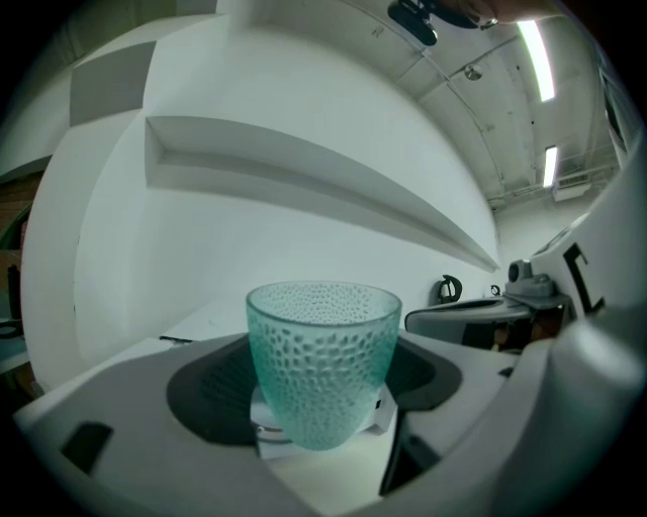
> Where in the image can you see the cup?
324,357
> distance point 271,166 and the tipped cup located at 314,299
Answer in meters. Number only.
Not found.
> Is point 272,170 nearer to the point the photo was taken from than point 213,271? (Y/N)
N.
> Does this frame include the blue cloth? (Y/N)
N.
